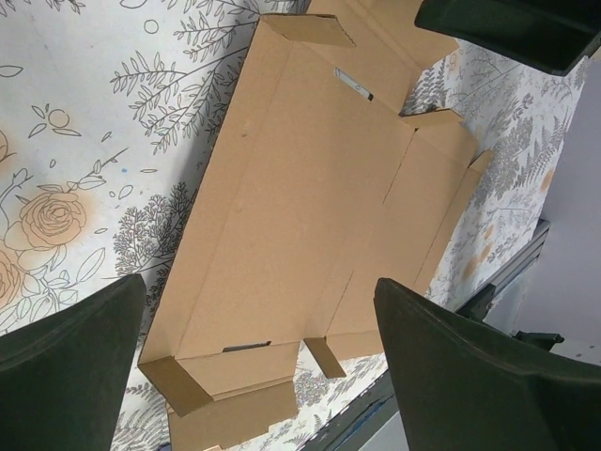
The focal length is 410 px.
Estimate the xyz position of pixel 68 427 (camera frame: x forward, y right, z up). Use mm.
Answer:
(86, -52, -46)

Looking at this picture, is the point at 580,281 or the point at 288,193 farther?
the point at 580,281

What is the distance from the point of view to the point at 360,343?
425mm

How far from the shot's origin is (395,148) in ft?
1.095

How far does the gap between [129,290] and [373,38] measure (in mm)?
224

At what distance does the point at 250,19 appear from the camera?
7.87 inches

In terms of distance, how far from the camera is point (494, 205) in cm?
54.5

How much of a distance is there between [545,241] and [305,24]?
0.781 metres

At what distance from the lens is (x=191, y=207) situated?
217mm

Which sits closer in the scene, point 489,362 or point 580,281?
point 489,362

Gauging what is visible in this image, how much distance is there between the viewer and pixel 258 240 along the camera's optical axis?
26.4 cm

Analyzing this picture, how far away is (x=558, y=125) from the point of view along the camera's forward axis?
596mm

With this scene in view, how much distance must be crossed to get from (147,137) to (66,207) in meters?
0.049

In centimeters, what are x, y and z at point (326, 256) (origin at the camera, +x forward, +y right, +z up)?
(32.6, 2.0, -2.4)

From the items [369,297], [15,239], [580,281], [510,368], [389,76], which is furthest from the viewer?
[580,281]

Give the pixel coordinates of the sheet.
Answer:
(308, 208)

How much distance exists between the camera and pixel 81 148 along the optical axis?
6.55 inches

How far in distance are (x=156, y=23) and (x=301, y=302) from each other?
22.6 centimetres
